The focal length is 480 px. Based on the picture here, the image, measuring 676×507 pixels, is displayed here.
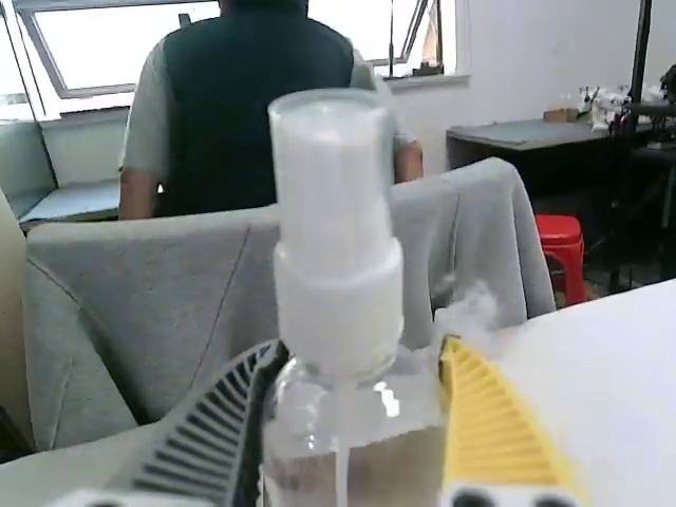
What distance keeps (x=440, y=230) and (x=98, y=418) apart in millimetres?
403

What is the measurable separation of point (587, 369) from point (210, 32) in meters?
0.714

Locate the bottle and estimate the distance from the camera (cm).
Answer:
(339, 433), 9.6 cm

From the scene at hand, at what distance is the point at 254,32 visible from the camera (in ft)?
2.556

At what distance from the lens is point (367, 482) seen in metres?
0.097

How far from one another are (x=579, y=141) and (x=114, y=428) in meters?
2.205

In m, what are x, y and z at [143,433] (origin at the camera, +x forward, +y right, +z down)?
(0.475, -0.196, 0.179)

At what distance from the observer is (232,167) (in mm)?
798

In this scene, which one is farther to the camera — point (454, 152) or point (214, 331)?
point (454, 152)

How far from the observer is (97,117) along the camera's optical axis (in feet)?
6.657

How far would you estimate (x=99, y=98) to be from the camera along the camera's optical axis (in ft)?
6.679

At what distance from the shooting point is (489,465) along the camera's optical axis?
80 mm

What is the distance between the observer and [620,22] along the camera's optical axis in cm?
264.4

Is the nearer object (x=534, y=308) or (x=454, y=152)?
(x=534, y=308)

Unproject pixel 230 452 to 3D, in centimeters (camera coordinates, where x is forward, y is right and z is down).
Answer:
(8.5, -1.9, 3.5)

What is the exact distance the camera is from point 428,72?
2.583m

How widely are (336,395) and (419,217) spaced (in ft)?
1.361

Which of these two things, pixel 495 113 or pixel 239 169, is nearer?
pixel 239 169
